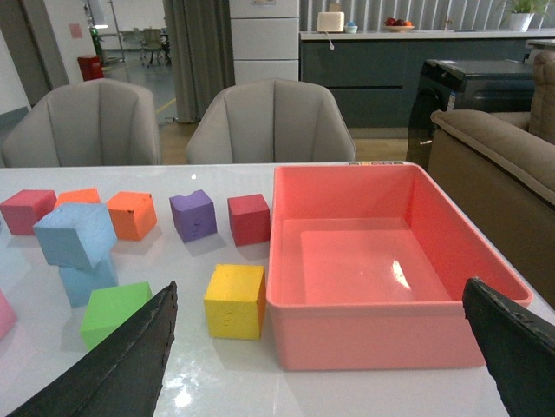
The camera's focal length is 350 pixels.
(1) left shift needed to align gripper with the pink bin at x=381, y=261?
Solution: no
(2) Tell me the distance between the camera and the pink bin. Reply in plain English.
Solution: The depth is 0.519 metres.
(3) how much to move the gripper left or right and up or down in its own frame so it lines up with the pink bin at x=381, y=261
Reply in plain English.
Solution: Move 0.147 metres right and 0.254 metres down.
